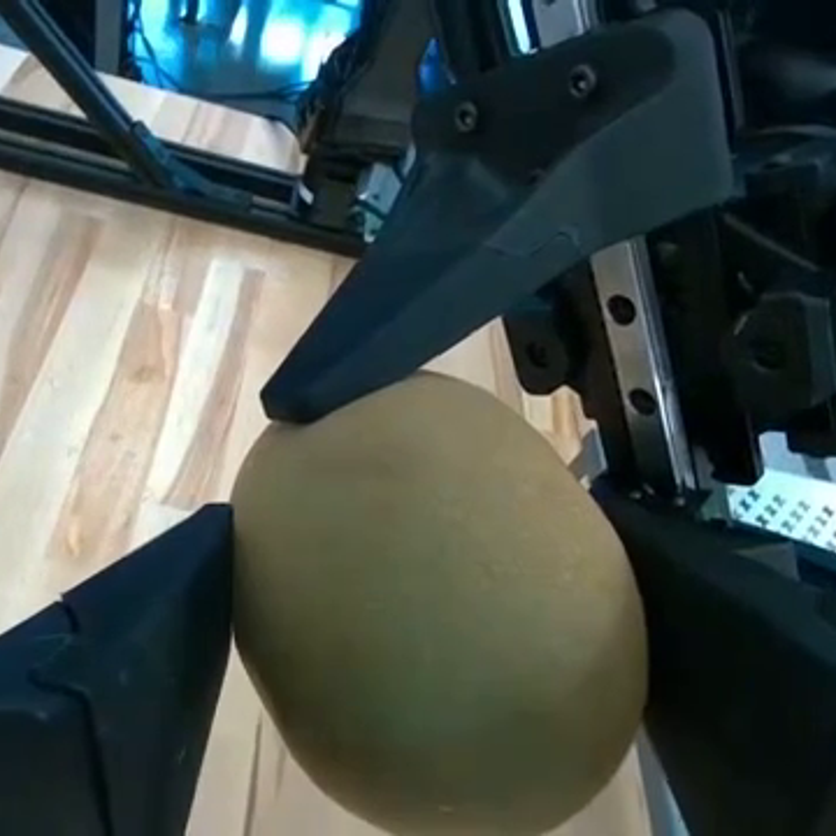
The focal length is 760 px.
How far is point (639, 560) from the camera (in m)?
0.091
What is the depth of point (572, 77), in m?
0.120
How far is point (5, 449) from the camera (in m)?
0.454
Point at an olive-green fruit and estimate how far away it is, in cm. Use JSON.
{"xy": [440, 611], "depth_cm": 8.1}
